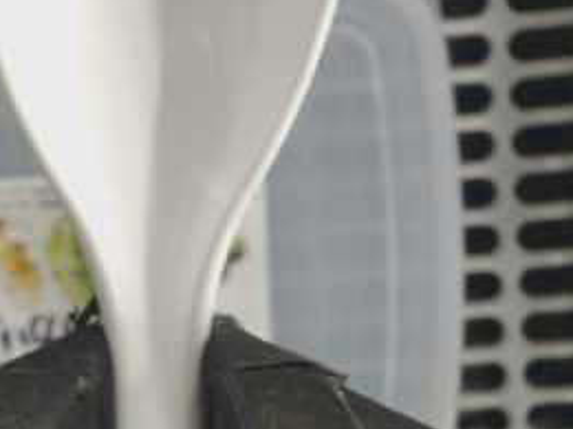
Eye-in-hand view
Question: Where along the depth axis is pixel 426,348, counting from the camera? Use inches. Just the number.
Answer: 14.1

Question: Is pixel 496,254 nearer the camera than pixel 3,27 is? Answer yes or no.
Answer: No

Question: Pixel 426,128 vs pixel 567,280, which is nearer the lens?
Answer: pixel 426,128

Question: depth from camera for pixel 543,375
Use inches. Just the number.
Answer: 17.6

